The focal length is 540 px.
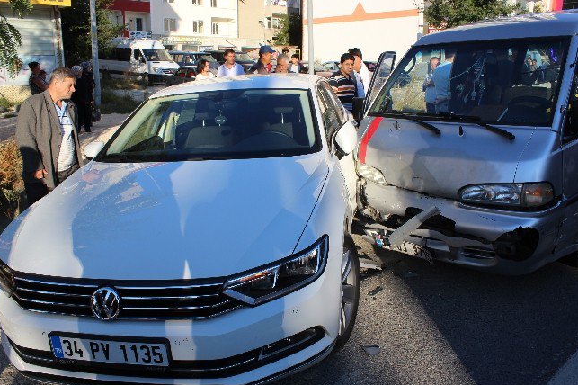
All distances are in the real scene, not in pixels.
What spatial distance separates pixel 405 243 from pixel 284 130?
1.30 meters

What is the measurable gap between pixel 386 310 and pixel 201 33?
56.5 m

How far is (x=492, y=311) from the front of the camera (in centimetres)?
397

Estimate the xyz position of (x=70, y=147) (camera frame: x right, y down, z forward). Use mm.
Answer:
(-2032, -414, 5083)

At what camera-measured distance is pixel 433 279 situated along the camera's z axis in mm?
4564

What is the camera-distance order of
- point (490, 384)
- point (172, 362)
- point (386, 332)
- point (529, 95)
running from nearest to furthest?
point (172, 362), point (490, 384), point (386, 332), point (529, 95)

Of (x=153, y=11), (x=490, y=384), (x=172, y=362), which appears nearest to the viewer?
(x=172, y=362)

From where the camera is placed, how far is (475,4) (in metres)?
19.7

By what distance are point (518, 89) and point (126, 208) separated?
328 centimetres

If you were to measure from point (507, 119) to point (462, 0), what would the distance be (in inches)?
672

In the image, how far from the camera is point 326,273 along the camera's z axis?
2.75 metres

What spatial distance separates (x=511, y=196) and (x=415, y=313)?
1.08 metres

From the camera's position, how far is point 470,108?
461 cm

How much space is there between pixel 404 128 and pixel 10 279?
328 cm

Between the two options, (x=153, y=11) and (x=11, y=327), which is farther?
(x=153, y=11)

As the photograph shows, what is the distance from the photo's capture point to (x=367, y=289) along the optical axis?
173 inches

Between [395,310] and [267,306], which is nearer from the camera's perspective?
[267,306]

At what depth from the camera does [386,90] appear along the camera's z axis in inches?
211

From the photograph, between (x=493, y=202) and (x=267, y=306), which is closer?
(x=267, y=306)

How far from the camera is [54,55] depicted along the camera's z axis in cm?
1876

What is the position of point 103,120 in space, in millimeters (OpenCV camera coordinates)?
(-5308, -2075, 15653)

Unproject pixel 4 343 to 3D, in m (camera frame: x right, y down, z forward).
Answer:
(-1.52, 0.80, 2.91)

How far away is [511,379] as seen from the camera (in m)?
3.11
